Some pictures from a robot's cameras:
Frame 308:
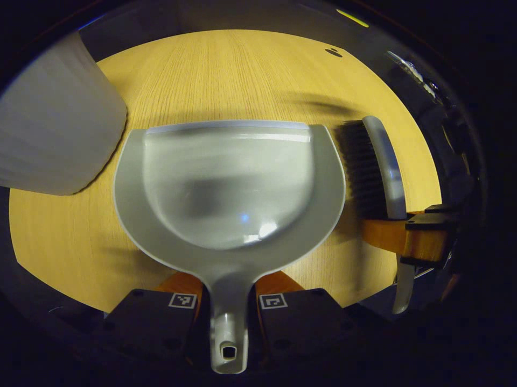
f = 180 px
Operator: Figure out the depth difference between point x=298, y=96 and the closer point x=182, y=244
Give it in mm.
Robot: 42
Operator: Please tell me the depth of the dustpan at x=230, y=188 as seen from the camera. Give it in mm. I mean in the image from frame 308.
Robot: 134
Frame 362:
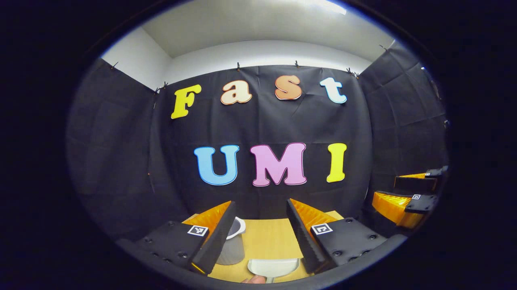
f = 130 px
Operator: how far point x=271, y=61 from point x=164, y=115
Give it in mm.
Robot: 798
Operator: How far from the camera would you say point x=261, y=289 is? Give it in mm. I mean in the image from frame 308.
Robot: 86
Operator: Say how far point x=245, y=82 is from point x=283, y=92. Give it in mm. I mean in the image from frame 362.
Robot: 214
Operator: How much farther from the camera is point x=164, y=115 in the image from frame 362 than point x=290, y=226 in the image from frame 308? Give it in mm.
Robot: 531
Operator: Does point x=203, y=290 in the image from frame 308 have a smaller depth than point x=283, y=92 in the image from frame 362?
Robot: Yep
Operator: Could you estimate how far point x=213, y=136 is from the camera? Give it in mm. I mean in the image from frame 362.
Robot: 635
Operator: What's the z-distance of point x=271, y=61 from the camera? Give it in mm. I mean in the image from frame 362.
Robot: 632
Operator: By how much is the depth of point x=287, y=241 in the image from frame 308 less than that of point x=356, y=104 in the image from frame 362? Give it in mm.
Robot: 441
